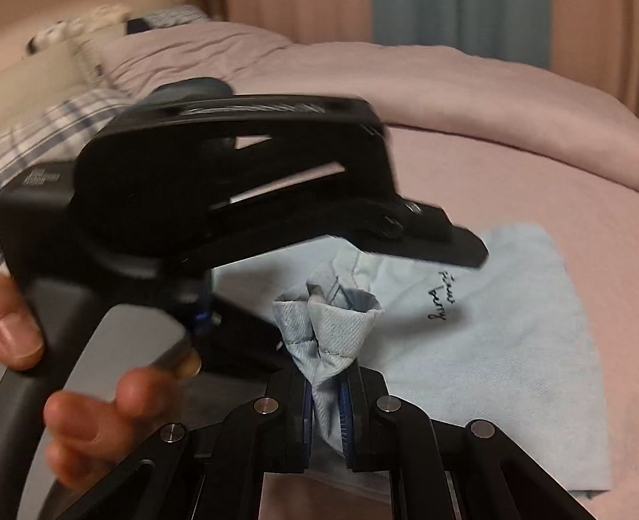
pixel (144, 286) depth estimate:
8.1cm.
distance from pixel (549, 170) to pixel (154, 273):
48.5cm.
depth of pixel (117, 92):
62.7cm.
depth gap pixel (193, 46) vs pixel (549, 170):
43.1cm.
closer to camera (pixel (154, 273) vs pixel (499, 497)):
Pixel (499, 497).
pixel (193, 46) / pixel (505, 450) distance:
113.8cm.
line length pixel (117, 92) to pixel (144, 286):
87.9cm.
